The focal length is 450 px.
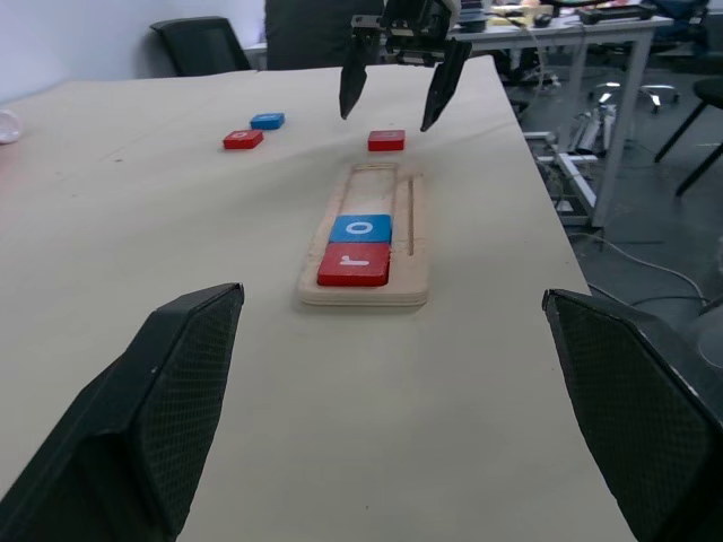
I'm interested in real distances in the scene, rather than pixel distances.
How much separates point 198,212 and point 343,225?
11.3 cm

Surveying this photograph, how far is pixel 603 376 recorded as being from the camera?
0.256 feet

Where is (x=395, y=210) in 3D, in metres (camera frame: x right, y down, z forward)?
(0.021, -0.037, 0.260)

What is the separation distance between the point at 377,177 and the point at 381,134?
85 millimetres

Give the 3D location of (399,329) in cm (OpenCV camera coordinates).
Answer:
(1.6, 2.3, 18.6)

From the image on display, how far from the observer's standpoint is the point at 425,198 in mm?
287

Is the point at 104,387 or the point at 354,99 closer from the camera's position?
the point at 104,387

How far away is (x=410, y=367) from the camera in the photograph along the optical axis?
0.166m

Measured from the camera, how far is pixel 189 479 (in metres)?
0.072

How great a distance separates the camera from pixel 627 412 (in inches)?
2.79

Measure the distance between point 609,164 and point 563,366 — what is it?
1624 mm

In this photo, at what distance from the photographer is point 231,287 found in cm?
9.7

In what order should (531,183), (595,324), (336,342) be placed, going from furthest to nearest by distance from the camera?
(531,183)
(336,342)
(595,324)

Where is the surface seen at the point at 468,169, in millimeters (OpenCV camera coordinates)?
(77, -75, 319)

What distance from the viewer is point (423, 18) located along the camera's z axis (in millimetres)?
311

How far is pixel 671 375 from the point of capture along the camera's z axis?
63 mm

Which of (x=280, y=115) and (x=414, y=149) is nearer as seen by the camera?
(x=414, y=149)

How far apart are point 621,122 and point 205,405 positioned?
1.646 metres

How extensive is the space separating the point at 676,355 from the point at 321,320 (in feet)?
0.474

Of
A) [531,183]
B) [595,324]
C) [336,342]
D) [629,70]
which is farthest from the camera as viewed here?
[629,70]

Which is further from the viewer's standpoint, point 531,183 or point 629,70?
point 629,70

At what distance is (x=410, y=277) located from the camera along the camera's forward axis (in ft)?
0.669

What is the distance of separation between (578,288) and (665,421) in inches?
5.78
